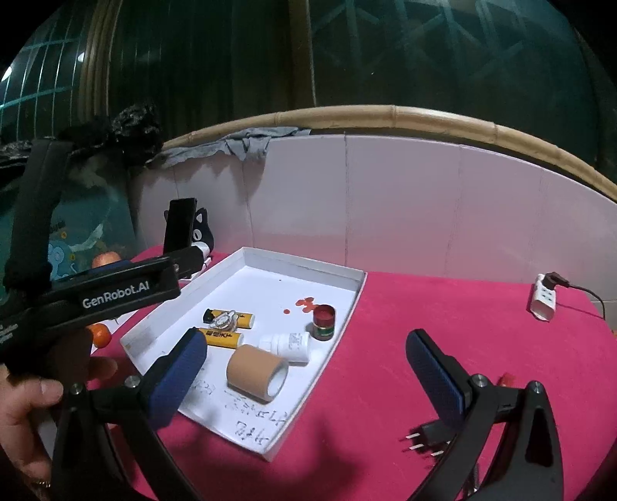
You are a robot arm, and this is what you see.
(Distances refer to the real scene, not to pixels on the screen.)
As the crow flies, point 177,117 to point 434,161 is 73.0 cm.
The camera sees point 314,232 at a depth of 44.2 cm.
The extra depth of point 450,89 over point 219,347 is 9.9 cm.
